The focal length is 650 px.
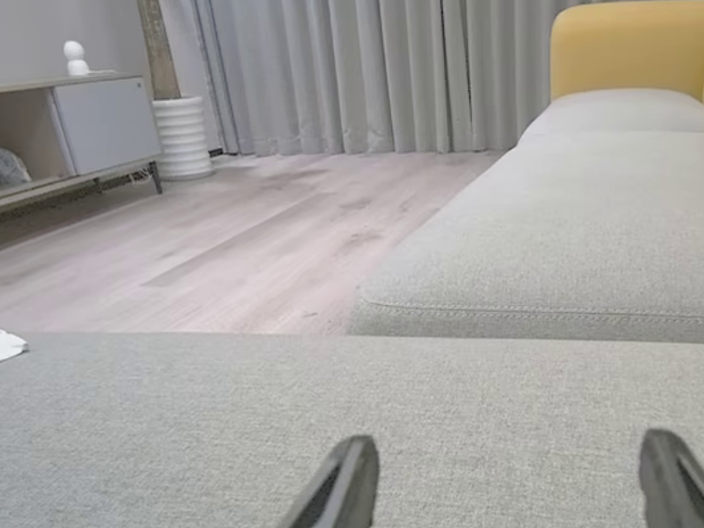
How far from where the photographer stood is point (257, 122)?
419.5 centimetres

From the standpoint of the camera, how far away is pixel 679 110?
1823 millimetres

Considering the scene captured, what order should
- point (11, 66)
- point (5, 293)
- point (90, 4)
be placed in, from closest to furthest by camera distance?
point (5, 293)
point (11, 66)
point (90, 4)

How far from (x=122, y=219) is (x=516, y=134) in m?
2.005

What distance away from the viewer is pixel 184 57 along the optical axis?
410.3 cm

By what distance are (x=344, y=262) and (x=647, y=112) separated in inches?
38.38

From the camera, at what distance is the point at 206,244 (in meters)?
2.358

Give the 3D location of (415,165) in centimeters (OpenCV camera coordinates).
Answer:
(32.9, -49.2, 347.8)

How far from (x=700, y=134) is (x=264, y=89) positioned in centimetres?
311.7

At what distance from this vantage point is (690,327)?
1.743ft

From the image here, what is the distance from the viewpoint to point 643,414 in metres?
0.302

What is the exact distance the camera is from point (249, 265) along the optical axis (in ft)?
6.777

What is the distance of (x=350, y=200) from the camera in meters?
2.777

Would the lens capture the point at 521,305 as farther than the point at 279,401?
Yes

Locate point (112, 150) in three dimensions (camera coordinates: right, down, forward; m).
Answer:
(-0.926, -0.424, 2.995)

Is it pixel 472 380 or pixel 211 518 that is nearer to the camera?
pixel 211 518

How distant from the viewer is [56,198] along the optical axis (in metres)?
3.343

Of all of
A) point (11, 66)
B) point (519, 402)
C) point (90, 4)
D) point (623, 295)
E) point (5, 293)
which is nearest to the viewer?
point (519, 402)

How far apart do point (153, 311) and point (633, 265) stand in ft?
4.623

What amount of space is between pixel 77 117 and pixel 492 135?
1.972m

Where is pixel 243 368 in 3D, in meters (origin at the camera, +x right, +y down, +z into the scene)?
(-0.068, 0.066, 0.432)

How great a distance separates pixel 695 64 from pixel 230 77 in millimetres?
2607

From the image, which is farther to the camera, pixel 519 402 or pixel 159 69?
pixel 159 69
